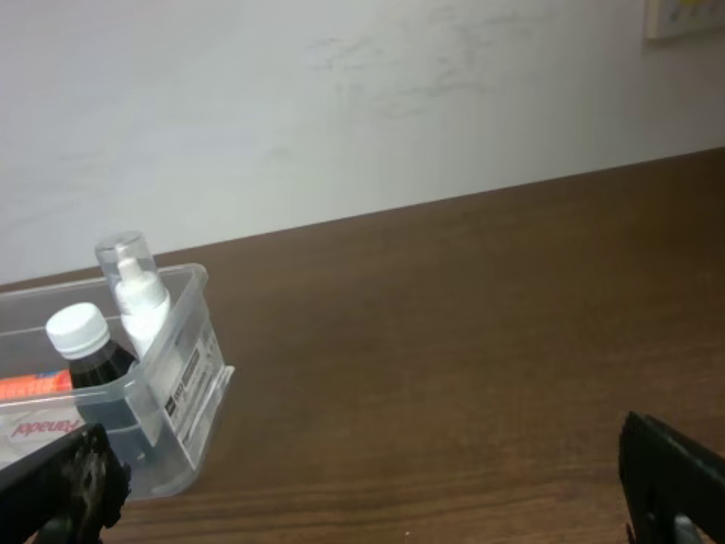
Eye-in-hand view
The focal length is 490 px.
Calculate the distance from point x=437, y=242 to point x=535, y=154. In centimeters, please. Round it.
Roughly 19 cm in a straight line.
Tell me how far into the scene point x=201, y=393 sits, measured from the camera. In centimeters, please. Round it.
32 cm.
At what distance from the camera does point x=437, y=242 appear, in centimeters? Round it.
That's 52 cm.
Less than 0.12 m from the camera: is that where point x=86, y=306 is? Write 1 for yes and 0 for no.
0
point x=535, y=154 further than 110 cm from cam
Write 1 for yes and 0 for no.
0
